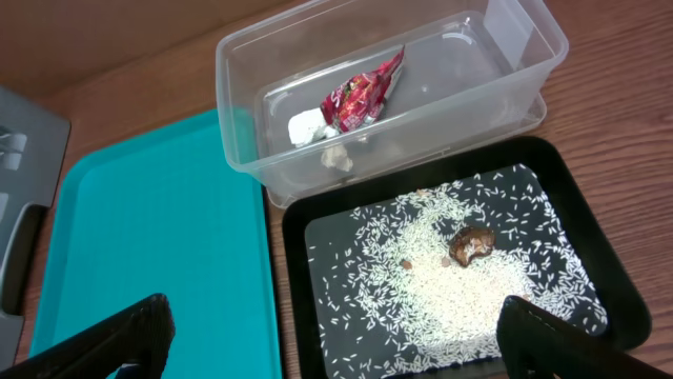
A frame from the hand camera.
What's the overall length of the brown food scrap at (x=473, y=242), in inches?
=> 1.8 inches
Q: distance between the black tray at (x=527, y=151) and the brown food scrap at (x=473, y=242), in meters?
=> 0.108 meters
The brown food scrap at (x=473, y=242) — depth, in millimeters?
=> 315 millimeters
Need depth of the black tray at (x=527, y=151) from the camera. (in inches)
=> 13.1 inches
